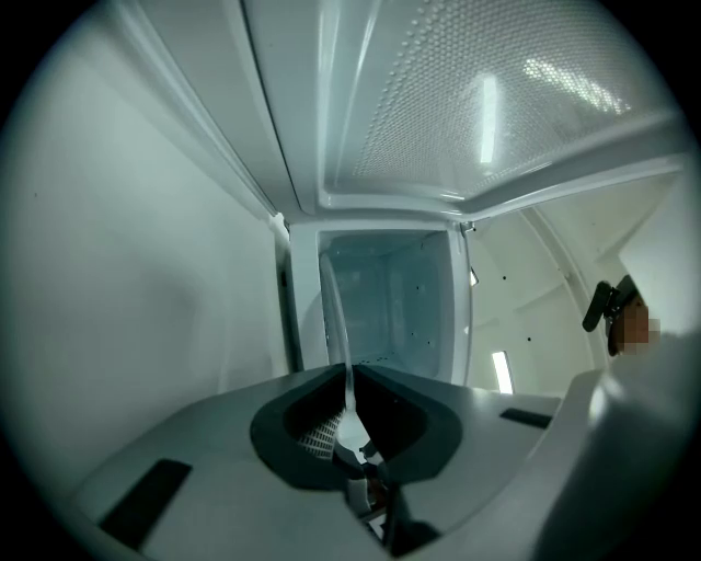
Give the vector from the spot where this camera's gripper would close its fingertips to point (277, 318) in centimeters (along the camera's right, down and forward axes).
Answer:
(-8.4, -1.5, 5.2)

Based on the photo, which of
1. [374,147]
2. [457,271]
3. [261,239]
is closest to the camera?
[374,147]

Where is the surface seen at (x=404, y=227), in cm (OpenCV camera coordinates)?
(6.4, -6.4, 18.5)

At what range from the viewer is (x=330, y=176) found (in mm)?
100

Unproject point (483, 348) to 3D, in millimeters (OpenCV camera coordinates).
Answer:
(2608, 1331, 2591)

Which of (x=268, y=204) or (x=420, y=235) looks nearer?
(x=268, y=204)

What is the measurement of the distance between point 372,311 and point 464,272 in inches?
10.73

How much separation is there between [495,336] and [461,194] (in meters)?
3.54

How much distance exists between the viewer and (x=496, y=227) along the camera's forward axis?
2190 millimetres

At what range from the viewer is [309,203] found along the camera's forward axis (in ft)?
0.39

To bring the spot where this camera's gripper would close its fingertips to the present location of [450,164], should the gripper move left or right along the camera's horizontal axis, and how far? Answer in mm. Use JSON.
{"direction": "right", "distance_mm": 60}

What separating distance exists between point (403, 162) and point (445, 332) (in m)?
0.22

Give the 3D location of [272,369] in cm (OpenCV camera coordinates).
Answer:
(-7.1, 8.0, 13.0)

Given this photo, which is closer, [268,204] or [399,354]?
[268,204]

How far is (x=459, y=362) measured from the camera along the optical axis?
0.20 meters

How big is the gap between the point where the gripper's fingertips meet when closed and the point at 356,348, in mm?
337

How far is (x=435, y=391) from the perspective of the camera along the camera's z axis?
6.1 centimetres

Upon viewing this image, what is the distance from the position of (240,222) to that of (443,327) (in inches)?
10.51

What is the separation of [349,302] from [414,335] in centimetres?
17.7

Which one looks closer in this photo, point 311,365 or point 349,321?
point 311,365

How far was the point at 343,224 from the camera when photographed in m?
0.17

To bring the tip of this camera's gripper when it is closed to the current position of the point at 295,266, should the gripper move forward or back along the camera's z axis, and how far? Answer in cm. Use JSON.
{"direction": "forward", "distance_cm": 5.5}

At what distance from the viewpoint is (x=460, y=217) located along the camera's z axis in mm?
159

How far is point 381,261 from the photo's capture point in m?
0.43

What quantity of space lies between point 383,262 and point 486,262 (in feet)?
10.43

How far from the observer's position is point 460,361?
0.652 ft

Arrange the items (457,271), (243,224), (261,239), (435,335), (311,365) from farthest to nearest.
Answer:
(435,335), (457,271), (311,365), (261,239), (243,224)
